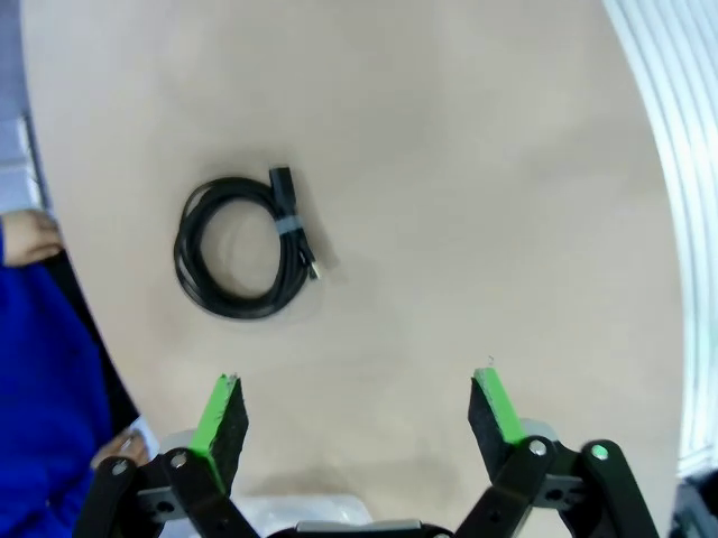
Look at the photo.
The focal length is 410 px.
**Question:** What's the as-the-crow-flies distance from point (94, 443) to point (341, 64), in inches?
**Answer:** 25.2 in

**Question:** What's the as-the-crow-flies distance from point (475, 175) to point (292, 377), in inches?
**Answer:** 9.5 in

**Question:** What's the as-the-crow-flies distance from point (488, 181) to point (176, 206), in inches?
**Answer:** 10.8 in

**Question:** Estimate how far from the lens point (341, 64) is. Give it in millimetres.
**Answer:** 290 mm

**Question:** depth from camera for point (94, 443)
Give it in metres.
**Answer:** 0.519 m

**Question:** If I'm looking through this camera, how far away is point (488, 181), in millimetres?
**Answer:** 293 mm

